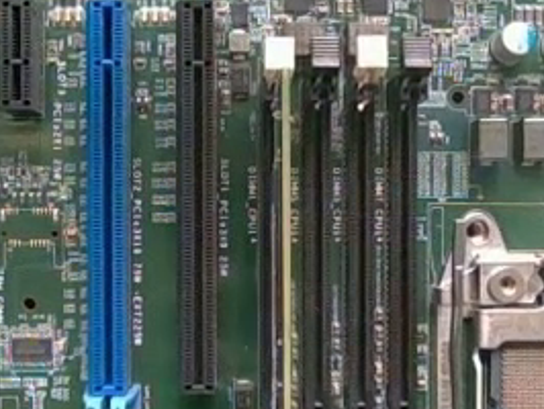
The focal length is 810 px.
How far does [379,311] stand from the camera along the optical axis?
192 millimetres

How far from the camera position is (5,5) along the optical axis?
0.182m

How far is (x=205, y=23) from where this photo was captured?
7.28 inches

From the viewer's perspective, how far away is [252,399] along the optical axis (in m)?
0.192

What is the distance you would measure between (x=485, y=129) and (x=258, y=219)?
0.058m

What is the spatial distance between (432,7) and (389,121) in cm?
3.0

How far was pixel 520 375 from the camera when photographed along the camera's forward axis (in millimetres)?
194

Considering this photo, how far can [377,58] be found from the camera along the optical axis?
17.7cm

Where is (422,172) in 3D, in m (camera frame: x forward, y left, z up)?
(0.196, -0.036, 0.008)

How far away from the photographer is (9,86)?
18.1 centimetres

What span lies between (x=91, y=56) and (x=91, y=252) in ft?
0.146

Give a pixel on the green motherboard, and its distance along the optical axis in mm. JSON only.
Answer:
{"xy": [48, 254], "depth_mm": 189}

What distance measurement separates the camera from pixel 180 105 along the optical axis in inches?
7.32

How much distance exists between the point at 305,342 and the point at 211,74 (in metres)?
0.067

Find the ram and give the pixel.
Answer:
(289, 254)

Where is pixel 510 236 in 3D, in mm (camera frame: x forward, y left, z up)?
(197, -58, -8)
